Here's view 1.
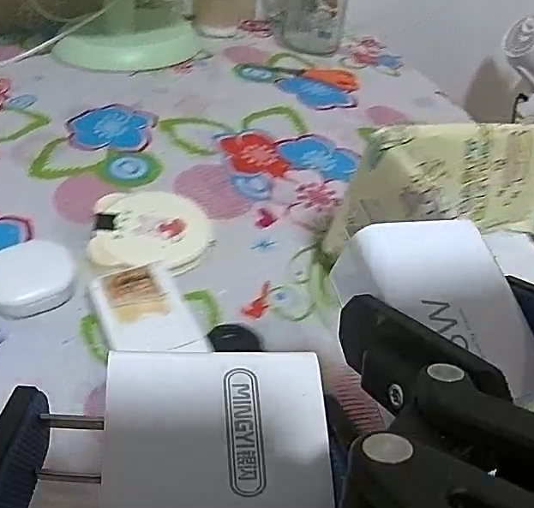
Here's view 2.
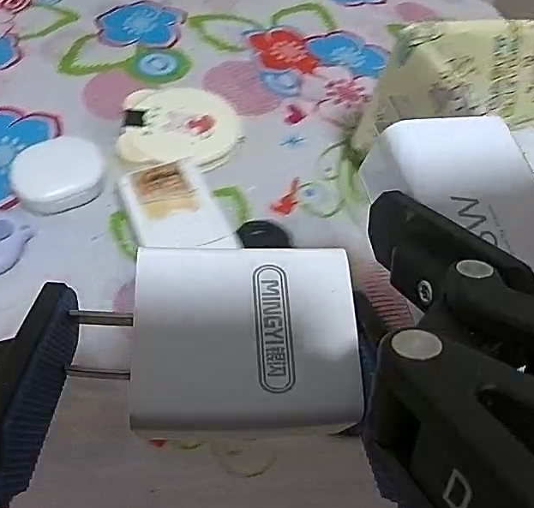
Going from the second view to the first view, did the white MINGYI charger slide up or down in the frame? down
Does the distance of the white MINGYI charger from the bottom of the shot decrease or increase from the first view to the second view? increase
